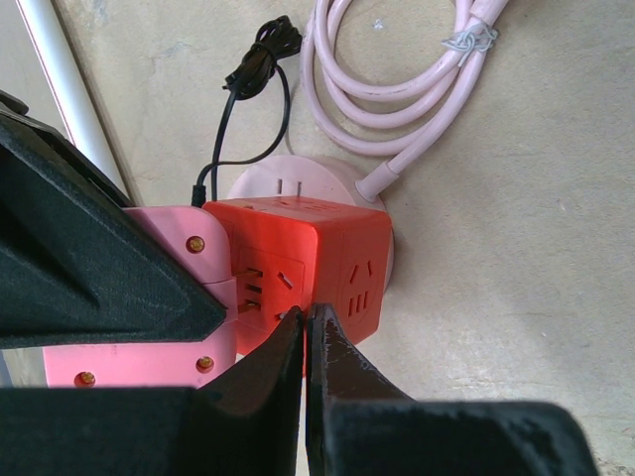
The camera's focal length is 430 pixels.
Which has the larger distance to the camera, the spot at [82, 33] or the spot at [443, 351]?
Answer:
The spot at [82, 33]
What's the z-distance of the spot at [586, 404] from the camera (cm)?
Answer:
17.8 centimeters
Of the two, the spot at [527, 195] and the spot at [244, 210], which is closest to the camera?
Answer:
The spot at [244, 210]
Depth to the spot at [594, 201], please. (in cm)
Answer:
16.9 centimeters
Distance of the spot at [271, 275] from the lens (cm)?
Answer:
15.0 centimeters
